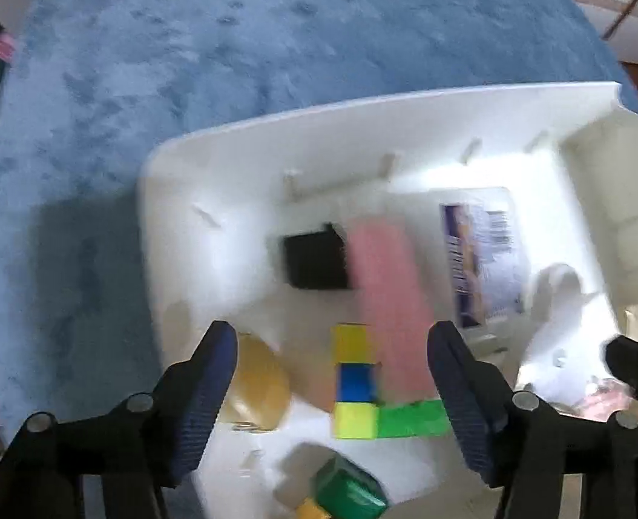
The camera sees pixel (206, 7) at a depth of 26cm.
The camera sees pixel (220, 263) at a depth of 22cm.
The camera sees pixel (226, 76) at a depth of 24cm.
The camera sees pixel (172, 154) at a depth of 15cm.
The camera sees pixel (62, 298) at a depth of 21cm.
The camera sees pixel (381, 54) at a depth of 25cm.
